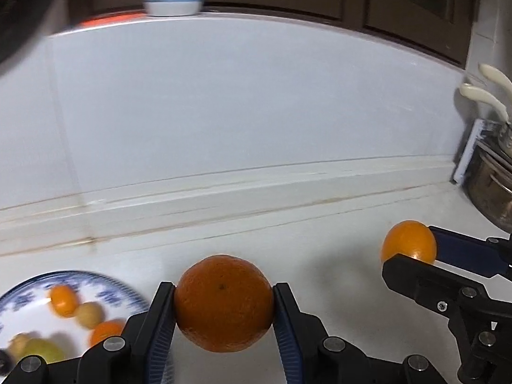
<question>Would the test x < width / 2 evaluate to true for the blue-and-white plate at <24, 309>?</question>
<answer>Yes.</answer>
<question>If you had to point to where the blue-and-white plate at <24, 309> is, would you point left or right of centre?</question>
<answer>Left.</answer>
